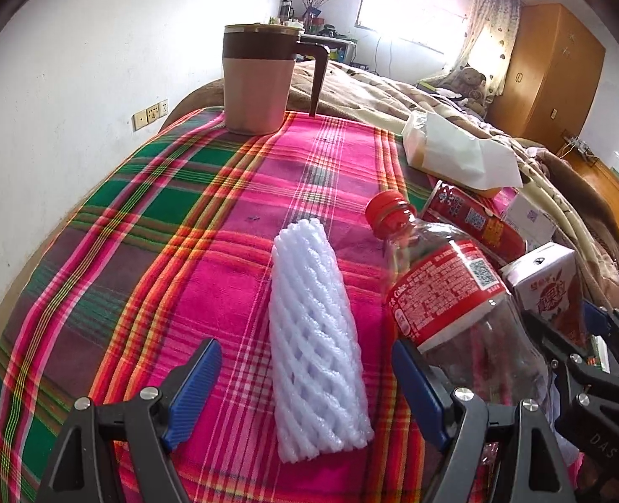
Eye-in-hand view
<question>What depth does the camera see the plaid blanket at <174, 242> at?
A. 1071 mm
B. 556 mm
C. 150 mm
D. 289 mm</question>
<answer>C. 150 mm</answer>
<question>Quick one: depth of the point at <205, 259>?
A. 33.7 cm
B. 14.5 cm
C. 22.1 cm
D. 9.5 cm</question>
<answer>B. 14.5 cm</answer>
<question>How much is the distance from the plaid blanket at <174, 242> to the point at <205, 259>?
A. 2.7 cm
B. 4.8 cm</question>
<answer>A. 2.7 cm</answer>
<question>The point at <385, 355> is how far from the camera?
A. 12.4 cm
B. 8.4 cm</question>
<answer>A. 12.4 cm</answer>
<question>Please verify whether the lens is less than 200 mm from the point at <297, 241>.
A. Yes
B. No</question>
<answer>A. Yes</answer>
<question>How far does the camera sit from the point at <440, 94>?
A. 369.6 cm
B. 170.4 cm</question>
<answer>B. 170.4 cm</answer>
